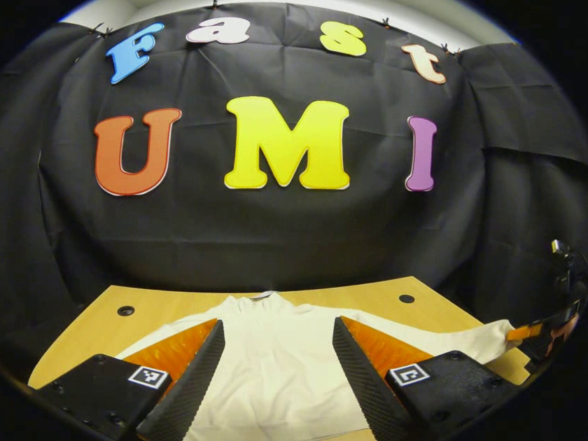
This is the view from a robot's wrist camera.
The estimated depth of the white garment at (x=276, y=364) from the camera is 32 centimetres.
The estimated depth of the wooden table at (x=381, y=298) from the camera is 58 centimetres.
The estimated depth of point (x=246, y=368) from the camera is 30 centimetres.
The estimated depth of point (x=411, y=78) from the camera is 56 centimetres.
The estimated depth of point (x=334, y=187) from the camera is 59 centimetres.
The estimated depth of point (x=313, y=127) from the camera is 55 centimetres.
